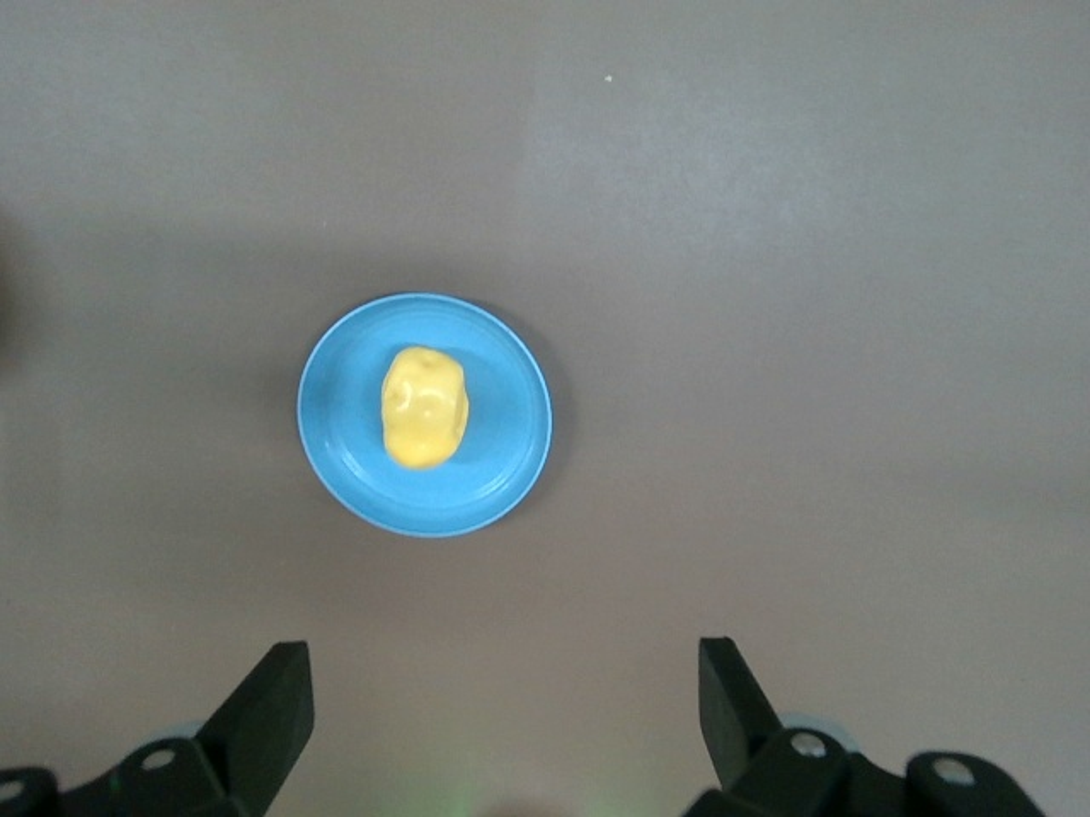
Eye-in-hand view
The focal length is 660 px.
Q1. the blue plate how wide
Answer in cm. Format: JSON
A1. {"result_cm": 19.8}

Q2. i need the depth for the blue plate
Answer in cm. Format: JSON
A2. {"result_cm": 54.6}

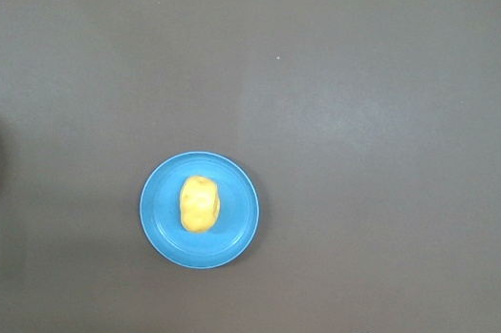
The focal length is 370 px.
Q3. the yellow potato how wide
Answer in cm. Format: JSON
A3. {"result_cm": 6.2}

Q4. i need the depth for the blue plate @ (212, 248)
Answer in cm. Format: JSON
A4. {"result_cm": 63.9}

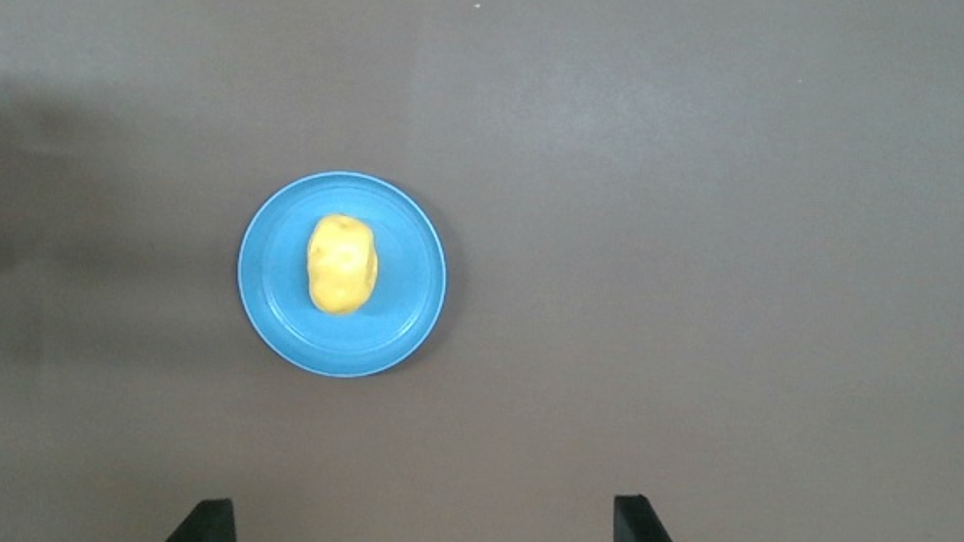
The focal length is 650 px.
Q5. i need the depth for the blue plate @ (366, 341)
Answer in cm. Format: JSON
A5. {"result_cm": 63.6}

